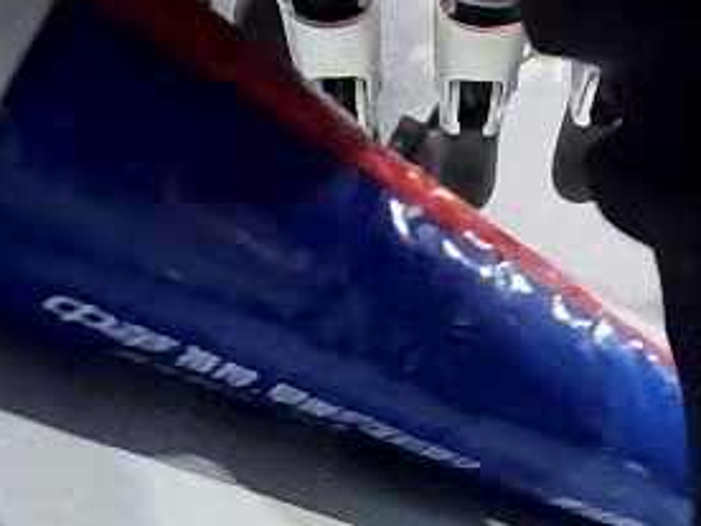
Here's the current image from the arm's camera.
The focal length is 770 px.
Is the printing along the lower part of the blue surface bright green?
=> No, it's whitish.
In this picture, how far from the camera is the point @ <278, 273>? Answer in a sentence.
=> The depth is 9.3cm.
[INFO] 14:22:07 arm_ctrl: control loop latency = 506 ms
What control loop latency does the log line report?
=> 506 ms
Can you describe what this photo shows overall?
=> A shiny, dark blue packet or wrapper with a red edge fills much of the view, with a line of pale printed characters along its lower part. White and black mechanical-looking parts stick in from the top, and a dark shape blocks the right side. The background is pale, and the picture is rather blurry.
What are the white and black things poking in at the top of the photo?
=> Probably parts of a gripper or robot hand.
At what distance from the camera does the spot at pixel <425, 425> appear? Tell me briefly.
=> Around 10.9cm.
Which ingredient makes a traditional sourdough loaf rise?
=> A sourdough starter with wild yeast.
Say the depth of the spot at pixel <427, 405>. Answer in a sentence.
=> I'd say 10.6cm.
